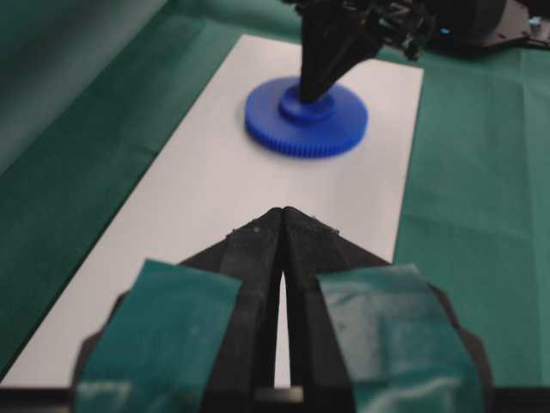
Q1. Is the small gear at pixel (339, 129) nearer the camera than the spot at (457, 255) is? (yes/no)
A1. No

Q2. Looking at this photo, is the spot at (539, 120) or the spot at (331, 148) farther from where the picture was taken?
A2. The spot at (539, 120)

Q3. Estimate the distance between the camera and the spot at (16, 219). Roughly is fine.
A3. 41 centimetres

Q4. how far apart the small gear at pixel (339, 129) and the spot at (334, 55)
Roughly is fine.
A4. 7 centimetres

